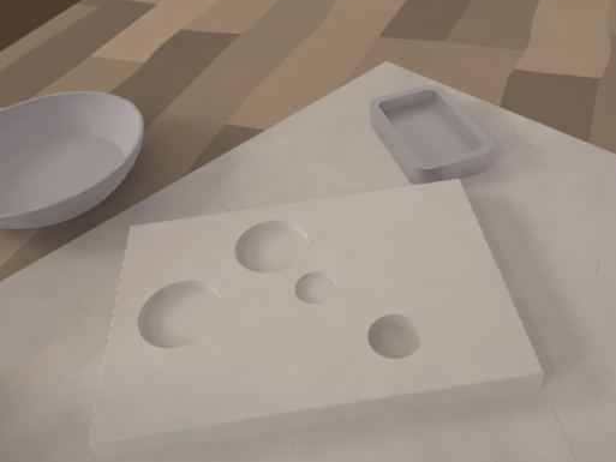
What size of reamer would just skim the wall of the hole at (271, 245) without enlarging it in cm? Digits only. 4
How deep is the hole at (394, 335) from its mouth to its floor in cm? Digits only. 1
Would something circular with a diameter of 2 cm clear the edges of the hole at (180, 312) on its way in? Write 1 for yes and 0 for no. 1
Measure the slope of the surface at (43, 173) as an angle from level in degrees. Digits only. 0
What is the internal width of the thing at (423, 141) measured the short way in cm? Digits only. 4
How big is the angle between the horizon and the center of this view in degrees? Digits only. 43
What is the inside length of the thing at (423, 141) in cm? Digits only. 7
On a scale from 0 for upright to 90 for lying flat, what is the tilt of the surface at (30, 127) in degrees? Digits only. 40
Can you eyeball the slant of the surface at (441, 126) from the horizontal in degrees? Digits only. 0
